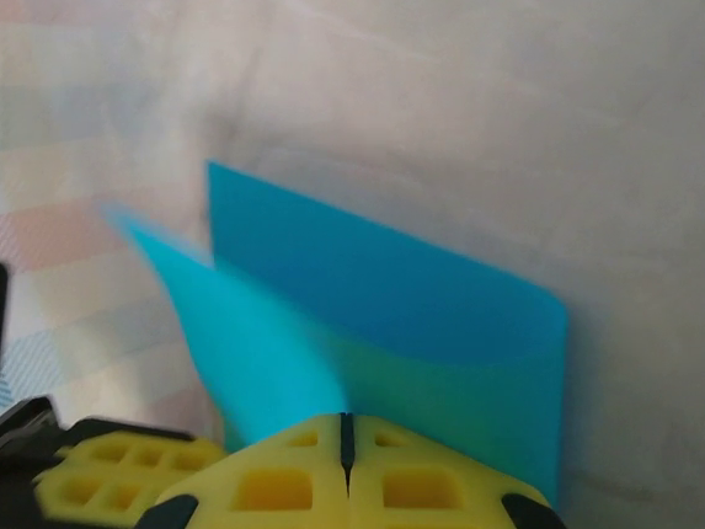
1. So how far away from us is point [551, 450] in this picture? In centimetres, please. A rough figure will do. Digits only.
7
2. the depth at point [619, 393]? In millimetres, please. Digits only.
63
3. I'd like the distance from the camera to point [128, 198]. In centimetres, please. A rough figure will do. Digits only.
16
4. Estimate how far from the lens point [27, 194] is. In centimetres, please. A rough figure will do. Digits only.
26
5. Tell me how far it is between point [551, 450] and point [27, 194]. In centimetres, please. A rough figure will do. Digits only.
29
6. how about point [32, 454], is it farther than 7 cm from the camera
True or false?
True
